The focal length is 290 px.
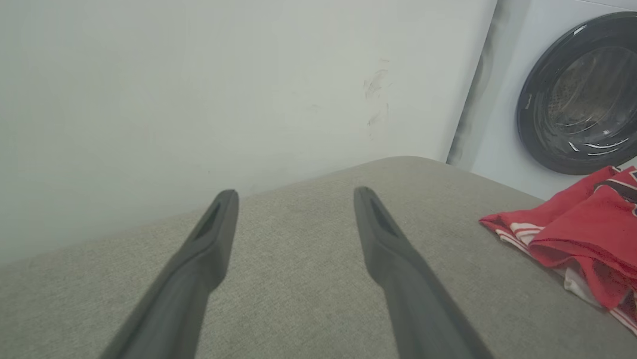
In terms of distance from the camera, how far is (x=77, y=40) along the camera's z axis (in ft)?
1.09

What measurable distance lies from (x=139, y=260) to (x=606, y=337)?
1.302 ft

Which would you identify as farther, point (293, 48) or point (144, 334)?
point (293, 48)

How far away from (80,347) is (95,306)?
3.4 centimetres

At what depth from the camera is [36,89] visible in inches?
12.66

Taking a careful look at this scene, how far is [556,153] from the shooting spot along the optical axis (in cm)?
99.3

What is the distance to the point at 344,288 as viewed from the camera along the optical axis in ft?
0.78

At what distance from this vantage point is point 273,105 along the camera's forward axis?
54.9 centimetres

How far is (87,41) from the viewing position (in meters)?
0.34

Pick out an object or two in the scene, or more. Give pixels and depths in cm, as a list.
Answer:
- plain white wall (168, 60): 40.5 cm
- dark round door (597, 89): 95.7 cm

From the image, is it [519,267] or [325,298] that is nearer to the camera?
[325,298]

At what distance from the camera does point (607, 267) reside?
24.6 cm

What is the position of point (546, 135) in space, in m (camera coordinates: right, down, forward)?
(0.763, -0.148, 0.973)

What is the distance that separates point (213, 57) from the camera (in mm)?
444

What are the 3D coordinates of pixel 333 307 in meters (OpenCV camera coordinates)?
(0.011, 0.096, 0.221)

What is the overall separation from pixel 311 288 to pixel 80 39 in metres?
0.40

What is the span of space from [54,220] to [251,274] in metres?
0.34

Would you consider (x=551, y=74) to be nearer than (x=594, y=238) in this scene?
No
